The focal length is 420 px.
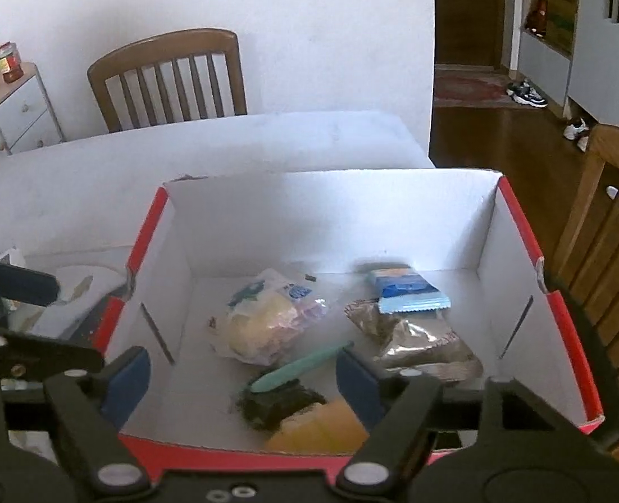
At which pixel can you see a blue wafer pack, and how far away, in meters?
(409, 291), 0.297 meters

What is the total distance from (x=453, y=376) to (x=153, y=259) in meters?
0.23

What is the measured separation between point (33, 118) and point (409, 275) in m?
1.30

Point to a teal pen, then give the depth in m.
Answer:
(299, 367), 0.288 m

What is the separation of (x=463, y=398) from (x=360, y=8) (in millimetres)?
1258

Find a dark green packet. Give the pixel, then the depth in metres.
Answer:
(282, 404), 0.271 metres

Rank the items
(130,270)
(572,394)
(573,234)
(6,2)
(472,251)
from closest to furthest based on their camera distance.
(572,394)
(130,270)
(472,251)
(573,234)
(6,2)

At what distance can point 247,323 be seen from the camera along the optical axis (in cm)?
29.3

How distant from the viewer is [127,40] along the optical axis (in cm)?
107.9

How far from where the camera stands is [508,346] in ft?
0.96

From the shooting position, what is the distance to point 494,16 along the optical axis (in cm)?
246.0

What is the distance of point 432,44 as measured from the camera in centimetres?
116.9

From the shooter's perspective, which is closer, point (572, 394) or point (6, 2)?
point (572, 394)

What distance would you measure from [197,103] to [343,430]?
119.7cm

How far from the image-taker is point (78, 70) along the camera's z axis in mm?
1115

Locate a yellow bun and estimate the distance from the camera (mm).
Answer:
(263, 322), 294 mm

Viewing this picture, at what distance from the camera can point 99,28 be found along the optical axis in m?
1.03

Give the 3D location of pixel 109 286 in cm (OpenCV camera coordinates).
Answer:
(-20.4, 3.6, 39.3)

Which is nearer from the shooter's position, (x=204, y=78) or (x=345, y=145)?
(x=345, y=145)

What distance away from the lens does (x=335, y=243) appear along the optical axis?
1.182 feet

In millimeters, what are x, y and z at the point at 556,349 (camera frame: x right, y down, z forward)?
(150, 56, 214)

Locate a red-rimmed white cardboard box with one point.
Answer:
(518, 232)

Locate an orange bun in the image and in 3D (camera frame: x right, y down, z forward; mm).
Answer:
[319, 429], at (8, 105, 232)
